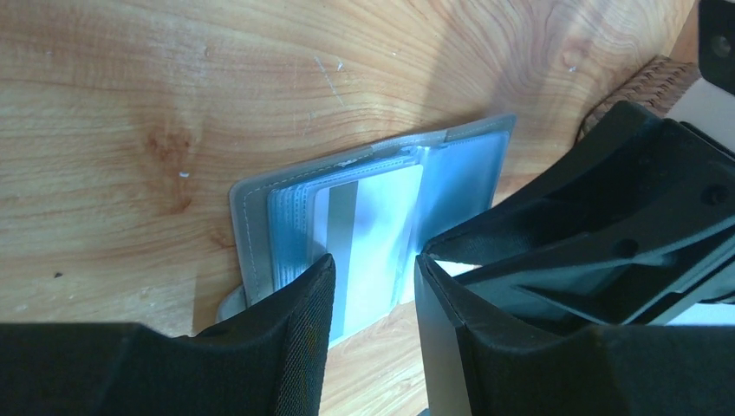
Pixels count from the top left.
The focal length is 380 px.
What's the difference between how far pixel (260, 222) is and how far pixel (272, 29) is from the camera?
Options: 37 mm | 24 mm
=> 24 mm
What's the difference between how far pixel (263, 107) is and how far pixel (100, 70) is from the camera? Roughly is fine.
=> 31 mm
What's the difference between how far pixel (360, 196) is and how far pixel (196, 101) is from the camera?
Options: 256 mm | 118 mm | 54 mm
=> 54 mm
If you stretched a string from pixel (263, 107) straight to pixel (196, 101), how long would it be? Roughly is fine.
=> 20 mm
